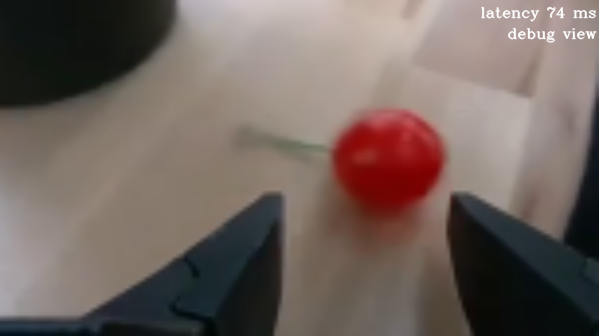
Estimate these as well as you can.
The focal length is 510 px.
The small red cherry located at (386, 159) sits 13 mm from the gripper's fingertips.
